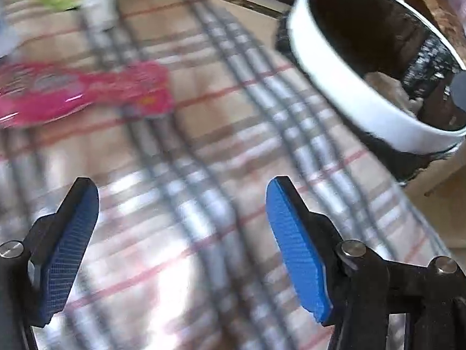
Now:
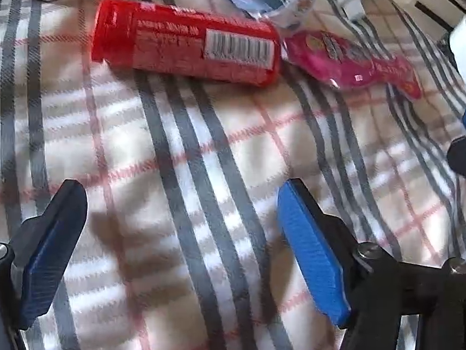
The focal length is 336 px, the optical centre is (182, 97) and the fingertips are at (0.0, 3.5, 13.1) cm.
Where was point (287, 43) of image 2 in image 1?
out of view
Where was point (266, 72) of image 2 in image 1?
out of view
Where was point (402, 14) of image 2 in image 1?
[193, 2]
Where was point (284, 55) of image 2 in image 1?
out of view
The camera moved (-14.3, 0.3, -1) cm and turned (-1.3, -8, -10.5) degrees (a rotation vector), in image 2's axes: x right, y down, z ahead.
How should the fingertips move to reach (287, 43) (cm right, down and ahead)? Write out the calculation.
In image 1: out of view, so can't triangulate
Estimated depth ≈ 17.7 cm
Right of the camera ≈ 5.7 cm
Down from the camera ≈ -2.9 cm
Offset = (right, down, depth) - fingertips = (5.7, -2.9, 17.7) - (0.0, 3.5, 13.1) = (5.7, -6.4, 4.6) cm
Between the fingers? no
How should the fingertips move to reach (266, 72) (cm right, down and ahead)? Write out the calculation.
In image 1: out of view, so can't triangulate
Estimated depth ≈ 15.8 cm
Right of the camera = (x - centre x) · depth / focal length = (266 - 182) · 15.8 / 336 = 4.0 cm
Down from the camera = (y - centre y) · depth / focal length = (72 - 97) · 15.8 / 336 = -1.2 cm
Offset = (right, down, depth) - fingertips = (4.0, -1.2, 15.8) - (0.0, 3.5, 13.1) = (4.0, -4.7, 2.7) cm
Between the fingers? no
